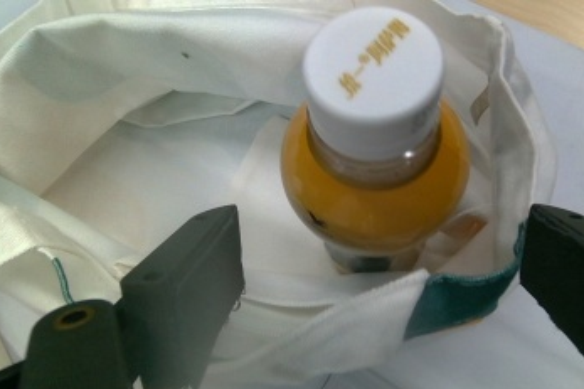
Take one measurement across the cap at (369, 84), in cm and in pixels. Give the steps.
True span ~ 2.7 cm
Edge pixels: (307, 84), (441, 84)
Span in pixels = 441 - 307 = 134 px
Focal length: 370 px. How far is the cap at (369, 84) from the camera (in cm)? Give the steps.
Distance from the camera = focal length * true span / span in pixels = 370 * 2.7 / 134 = 7.5 cm
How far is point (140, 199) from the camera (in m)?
0.248
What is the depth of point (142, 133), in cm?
26.4
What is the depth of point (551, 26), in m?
0.300
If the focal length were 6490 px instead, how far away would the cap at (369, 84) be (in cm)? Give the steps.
Distance from the camera = focal length * true span / span in pixels = 6490 * 2.7 / 134 = 130.8 cm
